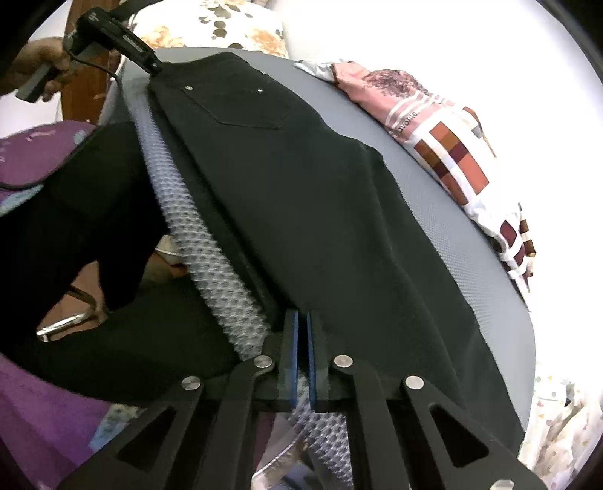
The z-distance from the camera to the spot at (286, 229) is 153 mm.
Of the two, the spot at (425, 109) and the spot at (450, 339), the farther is the spot at (425, 109).
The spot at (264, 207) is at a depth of 154 mm.
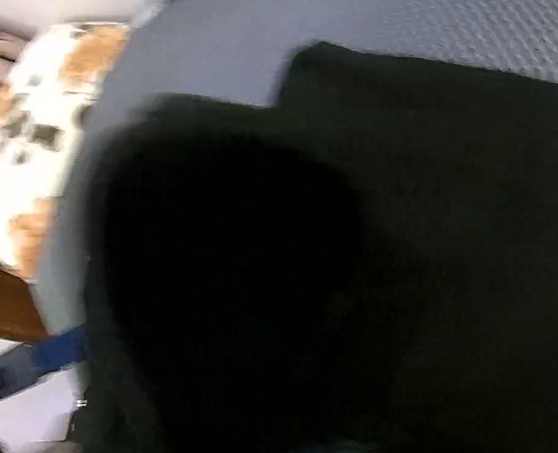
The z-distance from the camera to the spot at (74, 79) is 669 mm.
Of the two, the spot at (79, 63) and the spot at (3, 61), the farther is the spot at (3, 61).
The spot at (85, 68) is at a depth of 674 mm.
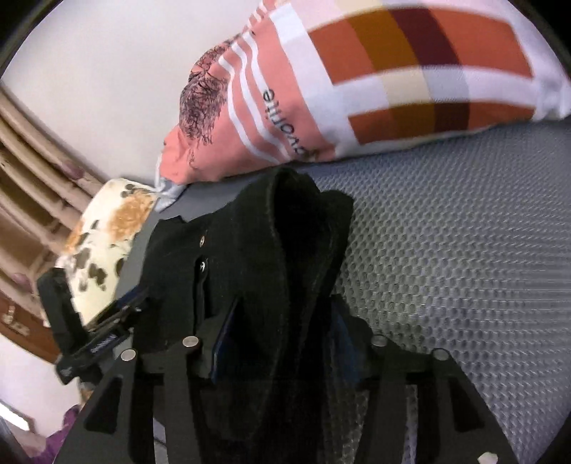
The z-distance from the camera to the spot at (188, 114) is 264 mm.
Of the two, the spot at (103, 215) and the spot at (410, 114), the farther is the spot at (103, 215).
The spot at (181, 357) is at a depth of 66 mm.
